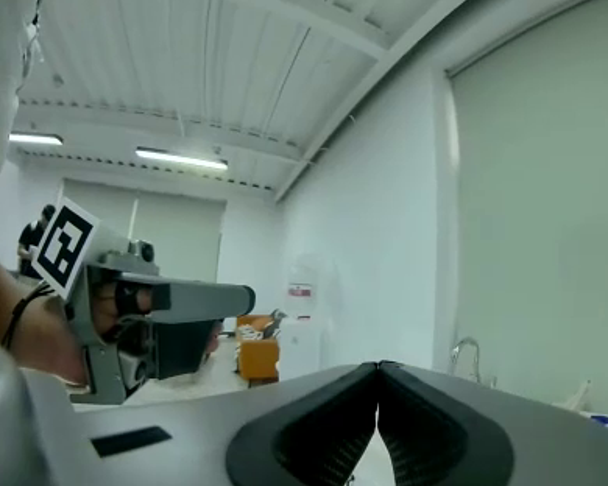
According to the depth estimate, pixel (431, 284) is 97 cm from the camera.
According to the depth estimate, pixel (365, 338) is 146 cm from the camera.
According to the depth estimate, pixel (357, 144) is 205 cm from the camera.
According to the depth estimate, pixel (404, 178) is 129 cm from the camera.
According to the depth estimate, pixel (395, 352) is 115 cm from the camera.
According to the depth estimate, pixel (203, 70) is 203 cm from the camera.
